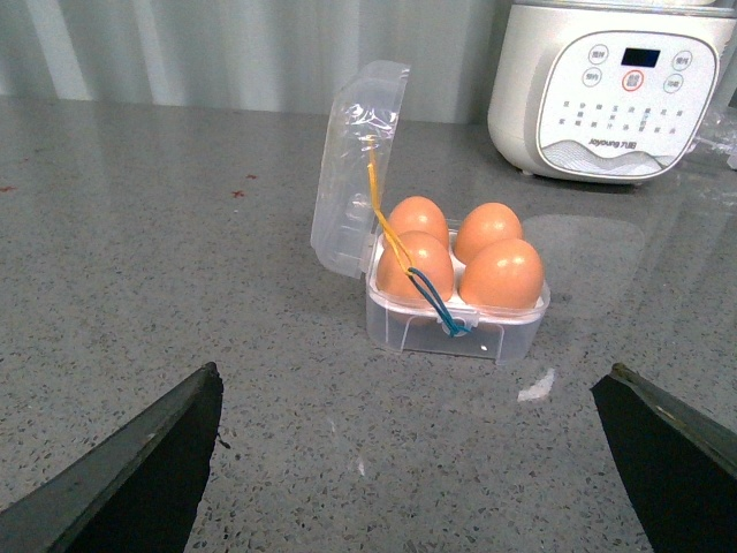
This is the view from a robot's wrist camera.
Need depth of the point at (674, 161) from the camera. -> Around 447 mm
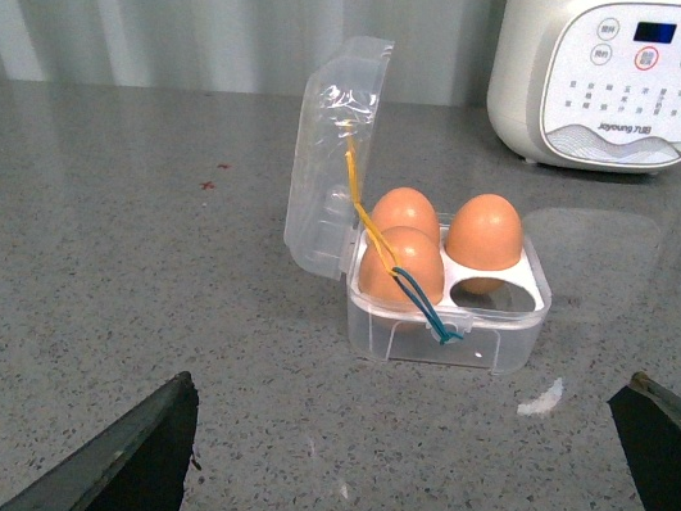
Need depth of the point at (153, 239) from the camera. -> Around 353 mm
